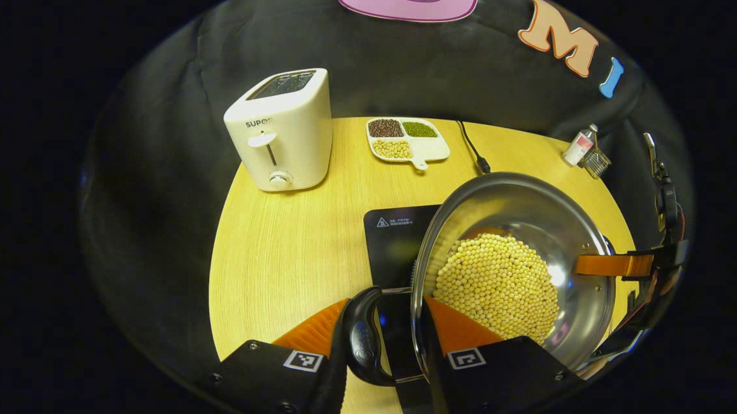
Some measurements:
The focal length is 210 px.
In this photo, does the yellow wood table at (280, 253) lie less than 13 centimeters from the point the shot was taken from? Nope.
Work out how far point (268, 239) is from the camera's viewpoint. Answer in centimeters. 24.5 centimeters.
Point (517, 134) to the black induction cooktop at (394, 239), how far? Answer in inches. 22.9 inches.
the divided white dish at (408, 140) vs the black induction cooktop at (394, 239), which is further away The divided white dish.
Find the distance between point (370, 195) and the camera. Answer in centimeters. 30.2 centimeters.
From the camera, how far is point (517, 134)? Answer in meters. 0.475 meters.
